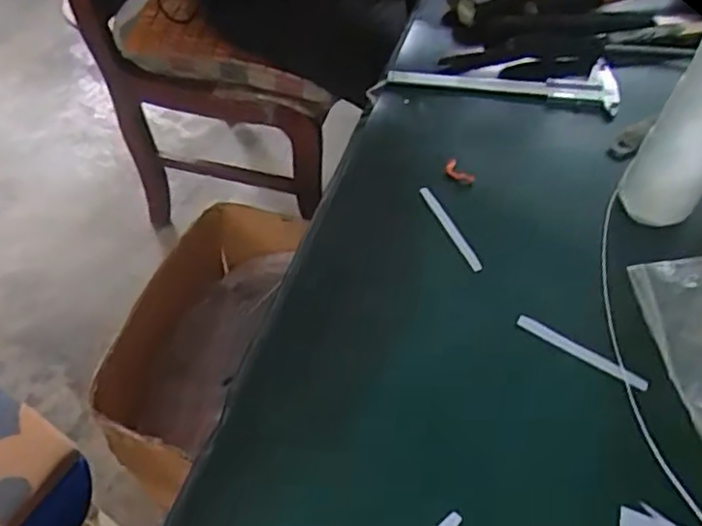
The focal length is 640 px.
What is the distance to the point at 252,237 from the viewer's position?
0.985 meters

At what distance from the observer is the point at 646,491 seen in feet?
1.291

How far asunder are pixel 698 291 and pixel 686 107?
5.70 inches

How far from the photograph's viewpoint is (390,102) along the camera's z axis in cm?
62.8

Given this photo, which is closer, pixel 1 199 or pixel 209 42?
pixel 209 42

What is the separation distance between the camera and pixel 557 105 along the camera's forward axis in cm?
61.4

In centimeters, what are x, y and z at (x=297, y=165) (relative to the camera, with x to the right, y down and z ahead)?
(-10.1, -18.5, 122.2)

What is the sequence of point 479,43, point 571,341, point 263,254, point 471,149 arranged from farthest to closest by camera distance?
point 263,254 → point 479,43 → point 471,149 → point 571,341

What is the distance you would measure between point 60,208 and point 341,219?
52.20 inches

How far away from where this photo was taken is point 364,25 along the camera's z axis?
39.90 inches

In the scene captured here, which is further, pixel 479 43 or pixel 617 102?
pixel 479 43

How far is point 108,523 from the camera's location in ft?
3.645

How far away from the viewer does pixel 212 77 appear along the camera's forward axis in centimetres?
109.5

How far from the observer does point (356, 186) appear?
56.8 centimetres

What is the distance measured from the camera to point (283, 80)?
3.477 feet

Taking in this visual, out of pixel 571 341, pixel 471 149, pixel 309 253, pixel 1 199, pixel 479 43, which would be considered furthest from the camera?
pixel 1 199

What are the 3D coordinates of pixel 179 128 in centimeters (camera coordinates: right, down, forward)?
(-43.8, -34.3, 165.0)

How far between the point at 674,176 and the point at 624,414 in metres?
0.192

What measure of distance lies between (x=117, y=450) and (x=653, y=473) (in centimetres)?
70.2

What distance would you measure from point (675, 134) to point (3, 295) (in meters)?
1.385

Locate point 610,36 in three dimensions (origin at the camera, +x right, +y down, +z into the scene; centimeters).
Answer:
(26.5, -23.2, 65.9)

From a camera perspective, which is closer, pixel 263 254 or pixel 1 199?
pixel 263 254

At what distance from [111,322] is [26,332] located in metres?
0.193
